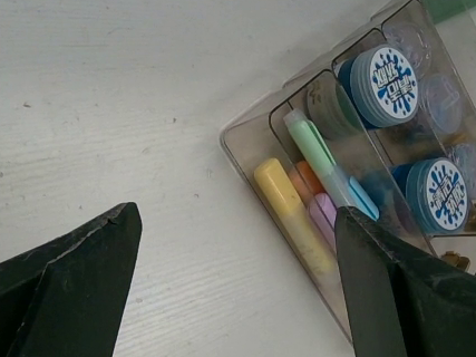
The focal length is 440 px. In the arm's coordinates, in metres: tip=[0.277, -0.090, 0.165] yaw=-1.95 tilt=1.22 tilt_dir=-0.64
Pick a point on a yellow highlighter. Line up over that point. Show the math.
Yellow highlighter: at (273, 181)
Spot straight below the gripper: (103, 242)
Offset right in the image ≈ 0.114 m
Offset up in the image ≈ 0.049 m
Image right, in the arm's axes = (cos(yaw), sin(yaw)) = (cos(-1.95), sin(-1.95)) = (-0.370, -0.929)
Image up, in the arm's axes = (-sin(yaw), cos(yaw)) = (0.929, -0.370)
Move = offset right × image right + offset up × image up = 0.114 × (-0.370, -0.929) + 0.049 × (0.929, -0.370) = (0.003, -0.124) m
Target = tip + move = (0.277, -0.090) + (0.003, -0.124) = (0.280, -0.214) m
Distance to move = √(0.003² + (-0.124)²) = 0.124 m
Lined up to begin with (within 0.02 m)? 0.124 ≥ 0.02, so no
